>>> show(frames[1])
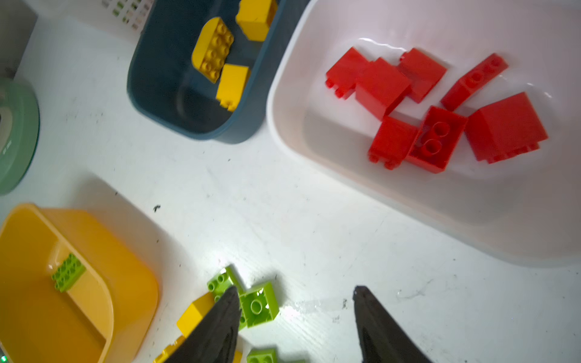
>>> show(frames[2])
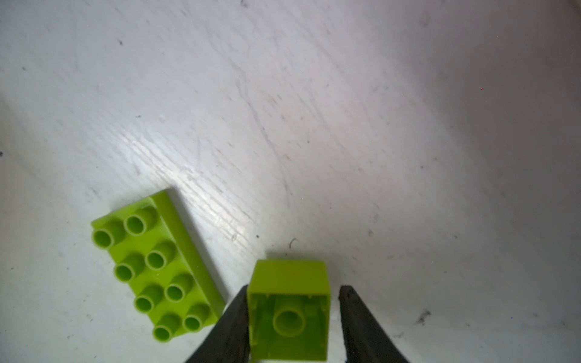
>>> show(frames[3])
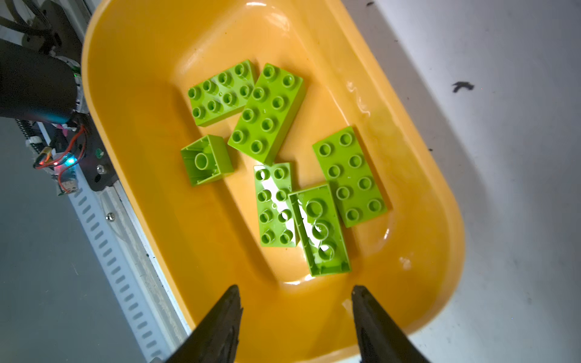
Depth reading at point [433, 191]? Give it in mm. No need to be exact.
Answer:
89mm.
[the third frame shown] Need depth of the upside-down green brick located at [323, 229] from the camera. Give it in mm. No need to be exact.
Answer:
153mm.
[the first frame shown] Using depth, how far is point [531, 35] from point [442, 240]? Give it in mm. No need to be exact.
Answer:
Best guess: 167mm.
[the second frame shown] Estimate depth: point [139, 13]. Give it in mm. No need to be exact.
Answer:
I'd estimate 79mm.
